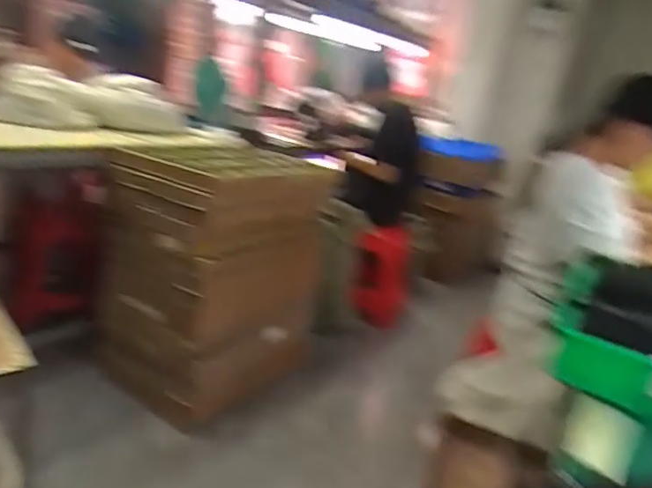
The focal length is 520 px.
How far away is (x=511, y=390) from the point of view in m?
1.372

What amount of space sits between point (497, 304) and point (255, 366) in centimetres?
81.6

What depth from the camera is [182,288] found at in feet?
4.907

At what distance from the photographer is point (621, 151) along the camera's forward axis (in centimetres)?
148.0

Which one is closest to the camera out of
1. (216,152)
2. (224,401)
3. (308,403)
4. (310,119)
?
(224,401)

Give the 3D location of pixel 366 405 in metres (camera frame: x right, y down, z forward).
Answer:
(0.162, 0.656, 2.107)

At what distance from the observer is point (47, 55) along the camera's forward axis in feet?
6.826

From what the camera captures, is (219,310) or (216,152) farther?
(216,152)

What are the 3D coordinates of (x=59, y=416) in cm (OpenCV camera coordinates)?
(-82.6, 53.5, 156.0)

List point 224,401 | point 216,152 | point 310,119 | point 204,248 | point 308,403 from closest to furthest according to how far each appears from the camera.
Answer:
1. point 204,248
2. point 224,401
3. point 216,152
4. point 308,403
5. point 310,119

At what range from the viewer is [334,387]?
7.214 feet

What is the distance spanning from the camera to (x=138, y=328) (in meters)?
1.637

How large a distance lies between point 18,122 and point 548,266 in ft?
5.416

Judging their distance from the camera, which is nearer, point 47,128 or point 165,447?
point 165,447

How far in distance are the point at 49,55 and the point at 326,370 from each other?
172.9cm

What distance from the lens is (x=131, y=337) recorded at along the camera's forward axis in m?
1.653

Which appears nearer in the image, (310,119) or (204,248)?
(204,248)

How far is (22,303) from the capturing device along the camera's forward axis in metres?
2.030

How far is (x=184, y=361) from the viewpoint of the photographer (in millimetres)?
1525

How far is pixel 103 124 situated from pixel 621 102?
1582mm

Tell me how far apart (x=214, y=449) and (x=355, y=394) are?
0.796 meters

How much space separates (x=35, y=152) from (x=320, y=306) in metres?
1.197

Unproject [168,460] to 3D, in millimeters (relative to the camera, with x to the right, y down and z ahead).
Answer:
(-452, 623, 1465)
